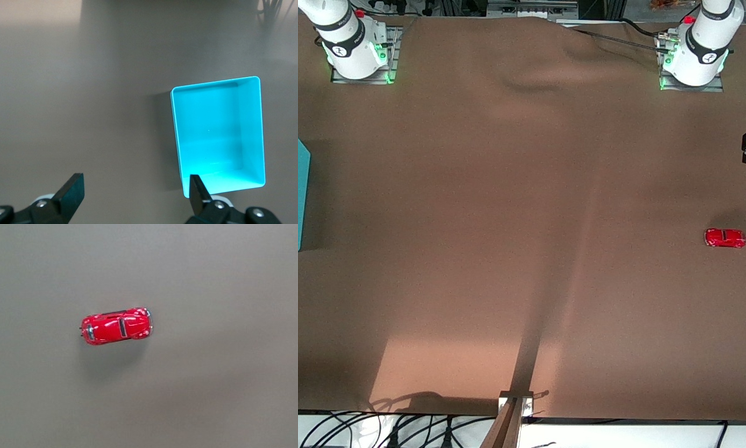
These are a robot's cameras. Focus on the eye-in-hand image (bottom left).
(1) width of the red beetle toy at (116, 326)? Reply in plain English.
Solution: Around 4.4 centimetres across.
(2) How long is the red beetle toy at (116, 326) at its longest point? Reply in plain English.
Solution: I make the red beetle toy at (116, 326) about 10.6 centimetres.
